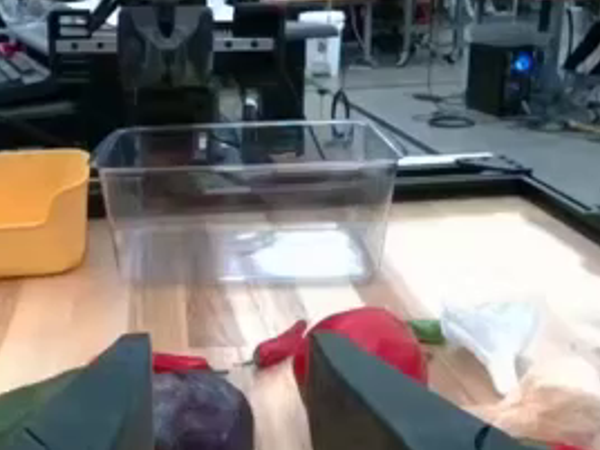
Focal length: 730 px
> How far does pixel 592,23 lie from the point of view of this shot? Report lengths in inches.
180.3 inches
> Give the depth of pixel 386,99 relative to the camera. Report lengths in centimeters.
468.4 centimeters
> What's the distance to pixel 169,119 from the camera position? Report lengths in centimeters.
69.2 centimeters
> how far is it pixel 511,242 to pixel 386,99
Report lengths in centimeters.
412.7 centimeters
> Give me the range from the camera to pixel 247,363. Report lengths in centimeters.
44.1 centimeters
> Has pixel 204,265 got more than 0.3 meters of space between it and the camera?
yep
